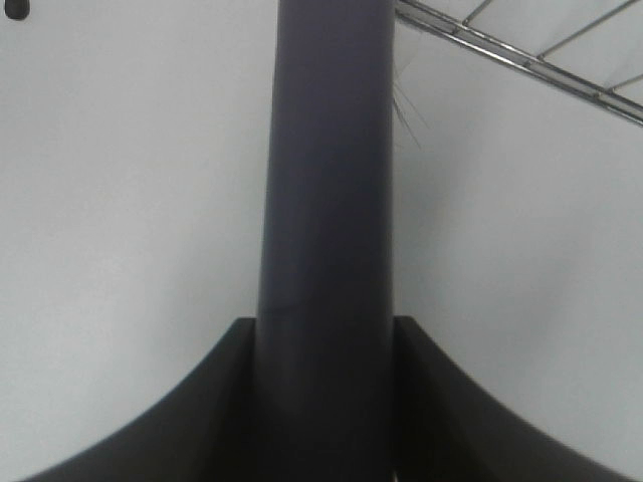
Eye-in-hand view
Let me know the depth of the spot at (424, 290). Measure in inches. That's 8.8 in.
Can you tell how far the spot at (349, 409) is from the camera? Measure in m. I'd say 0.099 m.
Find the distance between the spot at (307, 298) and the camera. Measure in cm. The depth is 10.4 cm.
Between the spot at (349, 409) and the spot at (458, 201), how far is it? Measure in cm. They're about 14.5 cm apart.
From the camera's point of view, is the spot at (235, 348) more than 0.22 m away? no
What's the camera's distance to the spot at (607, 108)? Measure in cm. Roughly 23.6 cm.
